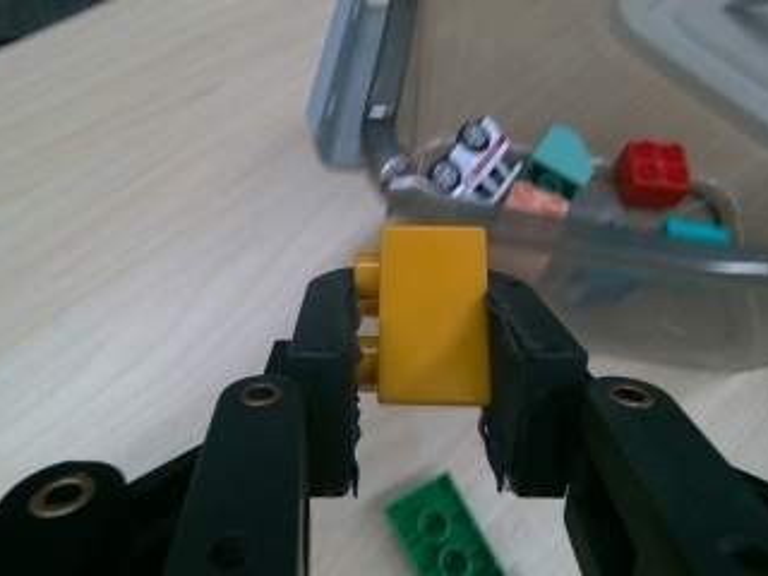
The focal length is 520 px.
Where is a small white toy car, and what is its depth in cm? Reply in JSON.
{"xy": [474, 174], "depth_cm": 26.2}
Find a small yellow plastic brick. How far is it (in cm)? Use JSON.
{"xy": [435, 342], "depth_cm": 9.1}
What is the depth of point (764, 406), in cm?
26.3
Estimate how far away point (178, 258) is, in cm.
28.4
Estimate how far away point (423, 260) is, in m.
0.093
